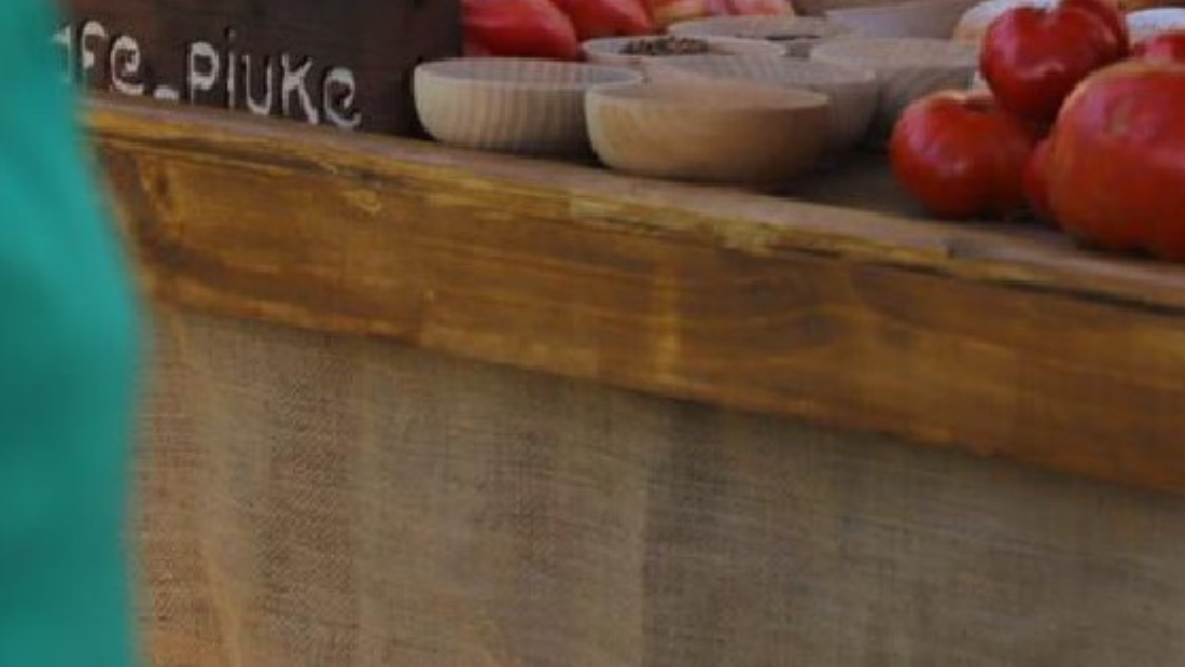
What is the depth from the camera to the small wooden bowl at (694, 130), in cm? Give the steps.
Edges: (584, 118), (831, 144)
Physical size across the view ≈ 15.9 cm
Size in the image = √((831 − 584)² + (144 − 118)²) = 248 px
Focal length ≈ 7510 px
Distance from the camera = focal length × physical size / size in the image = 7510 × 15.9 / 248 = 481.5 cm
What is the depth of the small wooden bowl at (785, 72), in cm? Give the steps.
Edges: (663, 56), (867, 136)
Physical size across the view ≈ 14.9 cm
Size in the image = √((867 − 663)² + (136 − 56)²) = 219 px
Distance from the camera = focal length × physical size / size in the image = 7510 × 14.9 / 219 = 511.0 cm
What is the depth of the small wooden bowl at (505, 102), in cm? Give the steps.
Edges: (416, 68), (622, 79)
Physical size across the view ≈ 13.5 cm
Size in the image = √((622 − 416)² + (79 − 68)²) = 206 px
Distance from the camera = focal length × physical size / size in the image = 7510 × 13.5 / 206 = 492.2 cm
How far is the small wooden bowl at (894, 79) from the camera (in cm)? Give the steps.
Edges: (812, 56), (975, 64)
Physical size across the view ≈ 11.5 cm
Size in the image = √((975 − 812)² + (64 − 56)²) = 163 px
Distance from the camera = focal length × physical size / size in the image = 7510 × 11.5 / 163 = 529.8 cm
